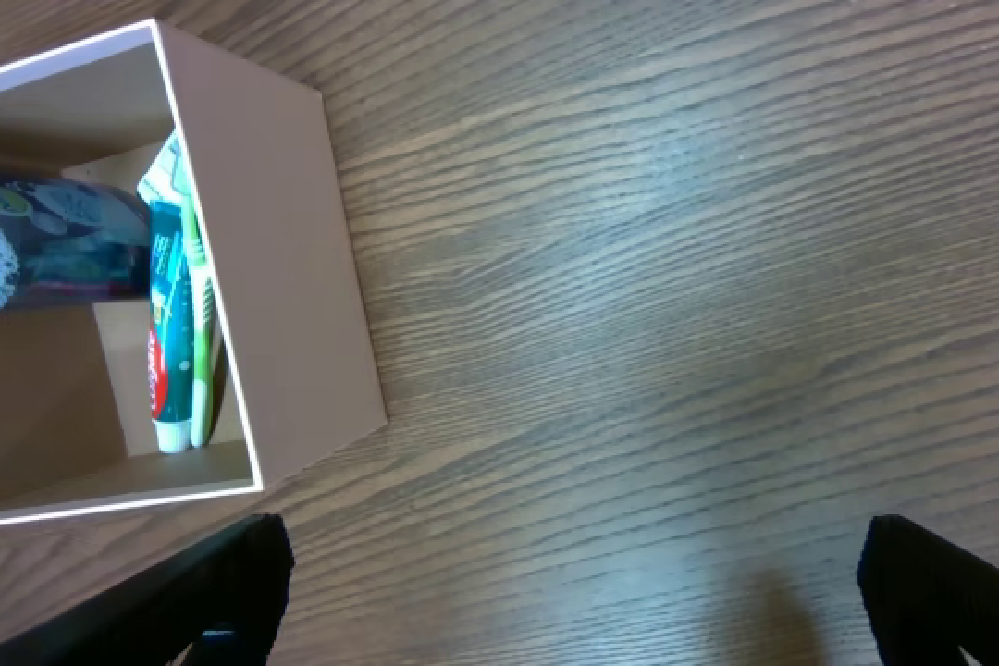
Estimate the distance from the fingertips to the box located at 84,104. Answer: 0.325 metres
